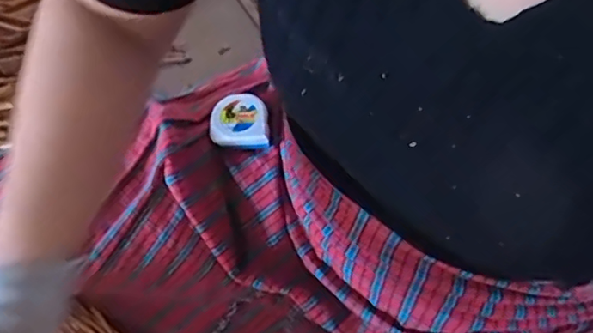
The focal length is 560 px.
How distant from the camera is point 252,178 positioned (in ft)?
1.64

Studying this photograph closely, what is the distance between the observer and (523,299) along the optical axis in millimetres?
390

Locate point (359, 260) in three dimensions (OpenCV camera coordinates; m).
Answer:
(0.048, 0.071, 0.425)

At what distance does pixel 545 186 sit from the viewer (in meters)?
0.23

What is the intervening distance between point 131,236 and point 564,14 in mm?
396

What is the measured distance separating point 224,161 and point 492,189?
1.002 feet

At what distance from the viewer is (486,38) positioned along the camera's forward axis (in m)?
0.21

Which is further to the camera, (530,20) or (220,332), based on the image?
(220,332)

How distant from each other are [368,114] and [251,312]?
35.4cm

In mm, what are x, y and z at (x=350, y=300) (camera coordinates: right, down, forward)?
(44, 110, 460)

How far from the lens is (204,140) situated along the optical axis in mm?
514

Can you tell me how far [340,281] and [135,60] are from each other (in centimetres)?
23.9

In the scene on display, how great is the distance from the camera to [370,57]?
25.7 centimetres

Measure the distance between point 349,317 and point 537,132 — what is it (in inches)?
11.82

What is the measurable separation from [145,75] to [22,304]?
0.18 metres

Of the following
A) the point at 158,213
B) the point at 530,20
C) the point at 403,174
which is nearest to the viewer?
the point at 530,20

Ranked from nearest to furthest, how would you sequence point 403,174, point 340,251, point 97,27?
point 403,174 < point 97,27 < point 340,251

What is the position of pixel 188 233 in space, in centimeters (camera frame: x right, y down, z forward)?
(-9.5, 6.0, 49.7)

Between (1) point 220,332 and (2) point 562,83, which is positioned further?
(1) point 220,332

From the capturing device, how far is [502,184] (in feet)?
0.80

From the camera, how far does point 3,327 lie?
0.942 ft

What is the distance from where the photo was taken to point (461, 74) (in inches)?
9.03

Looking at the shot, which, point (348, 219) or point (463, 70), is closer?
point (463, 70)
